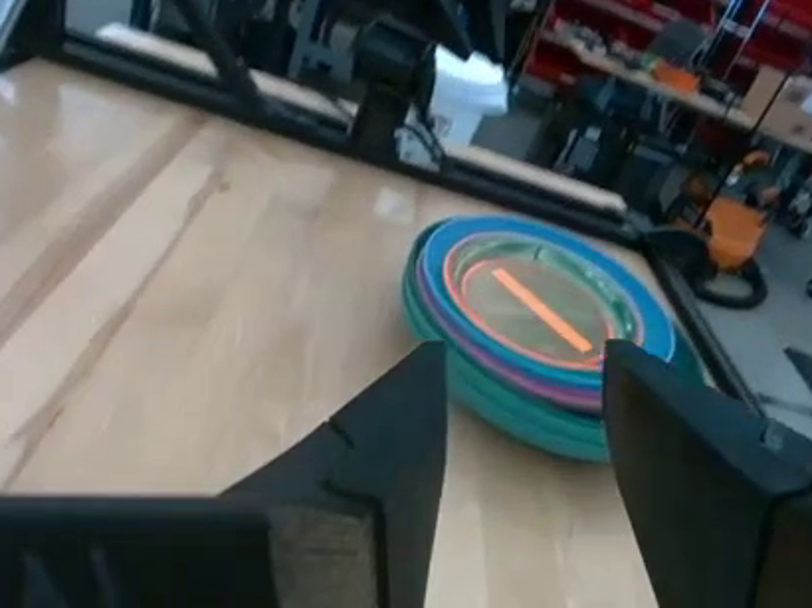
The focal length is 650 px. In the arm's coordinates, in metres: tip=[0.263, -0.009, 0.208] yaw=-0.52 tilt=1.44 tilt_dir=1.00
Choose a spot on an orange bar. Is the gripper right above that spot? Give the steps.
Orange bar: pixel (521, 292)
Where the gripper would land: below the image
Error right in the image ≈ 0.103 m
Error up in the image ≈ 0.342 m
Image right, in the arm's axes = (cos(yaw), sin(yaw)) = (cos(-0.52), sin(-0.52)) = (0.868, -0.497)
Image up, in the arm's axes = (-sin(yaw), cos(yaw)) = (0.497, 0.868)
Move = error right · image right + error up · image up = 0.103 · (0.868, -0.497) + 0.342 · (0.497, 0.868) = (0.259, 0.246) m
Goal = tip + move = (0.263, -0.009) + (0.259, 0.246) = (0.522, 0.237) m
Distance to move = √(0.259² + 0.246²) = 0.357 m
Lined up (within 0.02 m)? 0.357 ≥ 0.02, so no
